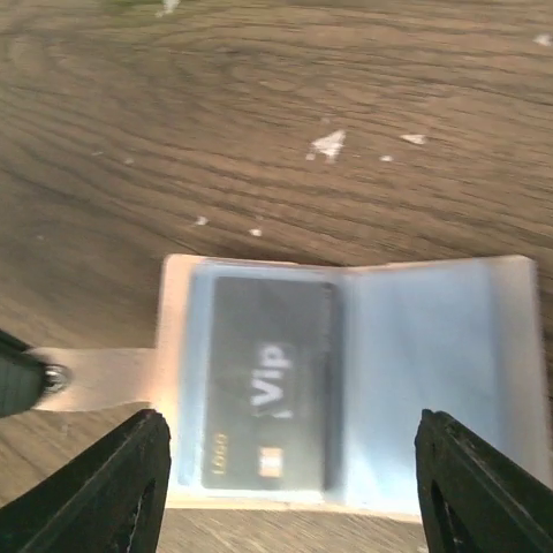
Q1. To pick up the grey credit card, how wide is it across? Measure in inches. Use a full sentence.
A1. The span of the grey credit card from edge to edge is 1.9in.

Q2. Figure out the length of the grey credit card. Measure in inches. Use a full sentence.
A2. Based on the photo, the length of the grey credit card is estimated at 3.3in.

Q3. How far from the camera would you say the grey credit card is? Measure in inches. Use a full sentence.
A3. By my estimate, the grey credit card is 7.4in from the camera.

